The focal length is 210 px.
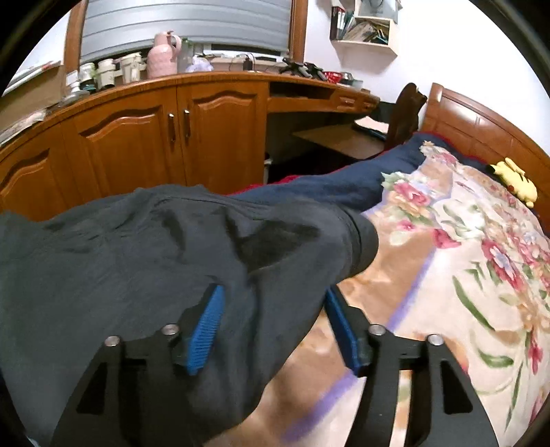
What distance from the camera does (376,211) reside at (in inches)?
11.82

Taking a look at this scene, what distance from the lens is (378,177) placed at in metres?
0.413

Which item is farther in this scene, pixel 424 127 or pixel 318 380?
pixel 424 127

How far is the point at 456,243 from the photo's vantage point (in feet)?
0.819

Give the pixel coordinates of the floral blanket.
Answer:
(481, 275)

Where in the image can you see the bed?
(463, 258)

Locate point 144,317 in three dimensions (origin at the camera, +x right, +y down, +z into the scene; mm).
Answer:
(-80, 50, 112)

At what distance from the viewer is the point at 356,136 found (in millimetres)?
1006

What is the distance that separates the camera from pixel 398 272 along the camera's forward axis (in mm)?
200

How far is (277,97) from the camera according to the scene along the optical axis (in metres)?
0.750

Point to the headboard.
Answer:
(481,120)

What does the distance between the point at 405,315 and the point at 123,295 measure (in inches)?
8.90

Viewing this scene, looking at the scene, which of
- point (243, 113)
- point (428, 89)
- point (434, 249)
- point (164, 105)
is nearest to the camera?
point (434, 249)

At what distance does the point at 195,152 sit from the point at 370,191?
57.0 centimetres

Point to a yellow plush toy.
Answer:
(516, 179)

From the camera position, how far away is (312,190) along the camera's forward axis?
1.040ft

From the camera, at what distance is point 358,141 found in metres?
0.941

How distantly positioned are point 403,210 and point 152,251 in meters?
0.357

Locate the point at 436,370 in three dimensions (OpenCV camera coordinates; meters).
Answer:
(0.055, 0.045, 0.046)

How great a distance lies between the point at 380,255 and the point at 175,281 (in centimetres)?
20.4

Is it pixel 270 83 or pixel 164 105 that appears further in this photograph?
pixel 270 83
